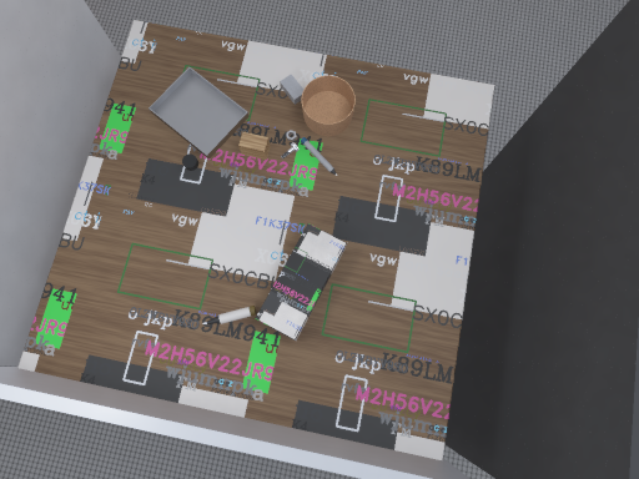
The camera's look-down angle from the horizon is 76°.
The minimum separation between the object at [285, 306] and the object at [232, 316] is 8 millimeters.
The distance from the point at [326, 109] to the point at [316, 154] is 104 millimeters.
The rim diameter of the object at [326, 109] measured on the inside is 103 millimeters.
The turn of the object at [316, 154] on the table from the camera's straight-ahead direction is 41°.
